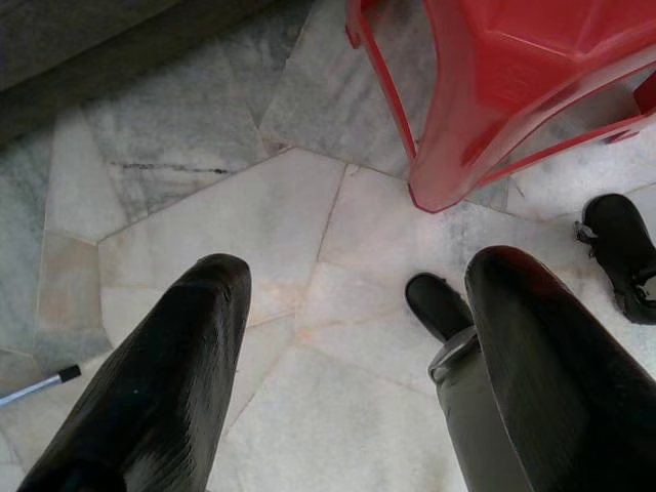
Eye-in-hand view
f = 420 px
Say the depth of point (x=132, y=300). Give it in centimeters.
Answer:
Maybe 72.1 centimeters.
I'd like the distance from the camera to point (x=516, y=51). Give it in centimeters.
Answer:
19.8 centimeters, roughly.
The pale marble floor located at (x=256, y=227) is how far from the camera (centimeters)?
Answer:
About 67.6 centimeters.
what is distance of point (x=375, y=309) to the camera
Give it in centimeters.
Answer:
I'd estimate 65.1 centimeters.
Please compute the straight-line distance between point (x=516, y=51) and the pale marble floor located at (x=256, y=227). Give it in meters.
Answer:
Best guess: 0.525 meters.
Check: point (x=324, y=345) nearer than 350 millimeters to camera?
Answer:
No.
